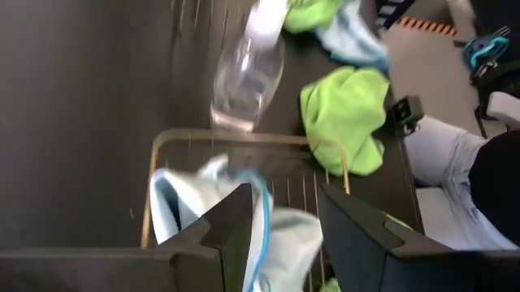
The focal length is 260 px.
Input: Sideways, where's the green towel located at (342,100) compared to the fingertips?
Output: 11.2 cm right
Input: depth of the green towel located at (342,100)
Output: 40.4 cm
